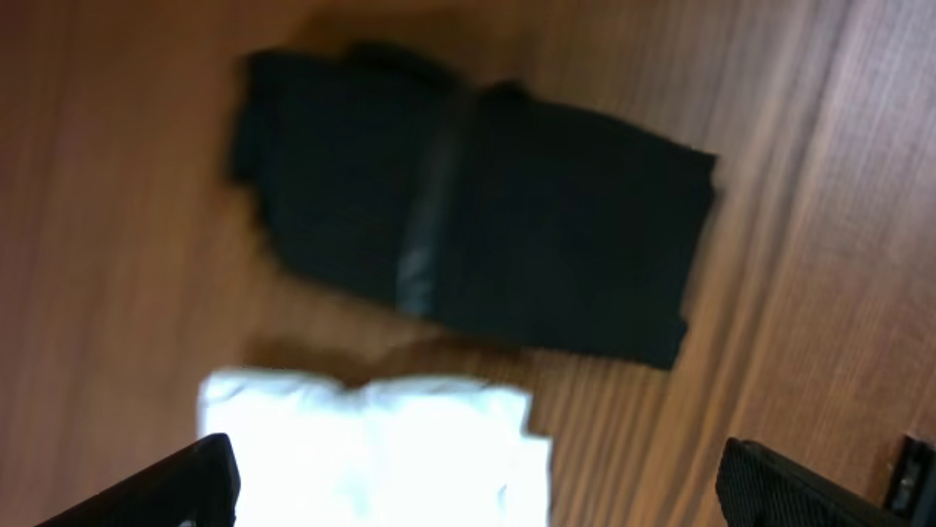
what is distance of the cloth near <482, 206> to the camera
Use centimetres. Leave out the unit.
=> 21.5
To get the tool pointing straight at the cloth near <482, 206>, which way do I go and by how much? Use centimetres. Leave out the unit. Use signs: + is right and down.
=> [-0.4, -0.9]
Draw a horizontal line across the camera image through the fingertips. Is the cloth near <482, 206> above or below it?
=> above
